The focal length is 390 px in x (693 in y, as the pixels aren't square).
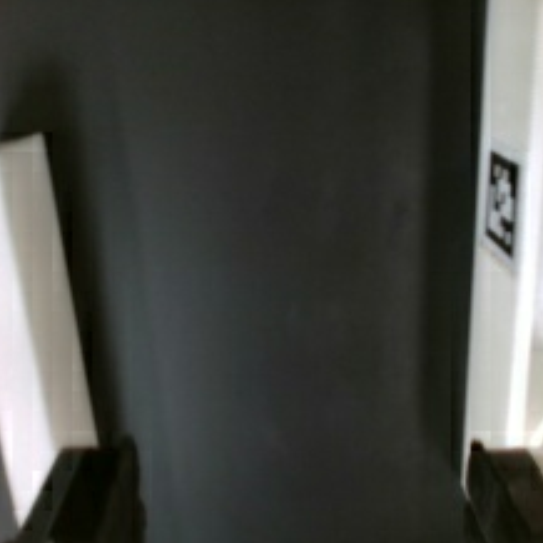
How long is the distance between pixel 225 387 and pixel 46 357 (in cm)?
7.4

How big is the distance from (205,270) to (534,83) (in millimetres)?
129

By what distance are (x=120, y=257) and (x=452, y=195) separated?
143mm

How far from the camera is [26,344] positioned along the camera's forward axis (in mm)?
155

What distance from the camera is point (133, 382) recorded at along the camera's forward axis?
0.18 m

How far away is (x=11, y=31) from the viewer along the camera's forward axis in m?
0.16

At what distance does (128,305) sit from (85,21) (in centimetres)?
6.8

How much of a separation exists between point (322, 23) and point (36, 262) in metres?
0.13

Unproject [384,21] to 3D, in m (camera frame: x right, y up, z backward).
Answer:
(0.044, 0.055, -0.154)

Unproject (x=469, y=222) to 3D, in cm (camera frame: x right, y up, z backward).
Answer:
(8.4, 1.2, -16.7)

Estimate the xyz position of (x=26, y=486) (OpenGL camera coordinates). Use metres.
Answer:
(-0.102, -0.051, -0.166)

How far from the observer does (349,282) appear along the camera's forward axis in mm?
172

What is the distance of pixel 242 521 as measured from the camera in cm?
19.5

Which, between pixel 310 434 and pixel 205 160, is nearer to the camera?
pixel 205 160

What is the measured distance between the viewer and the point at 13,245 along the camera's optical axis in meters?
0.15

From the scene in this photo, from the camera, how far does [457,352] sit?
0.582 feet

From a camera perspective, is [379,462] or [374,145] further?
[379,462]

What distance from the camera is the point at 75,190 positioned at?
0.551 feet

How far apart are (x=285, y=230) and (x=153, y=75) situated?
65mm

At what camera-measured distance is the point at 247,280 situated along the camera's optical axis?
0.569 ft
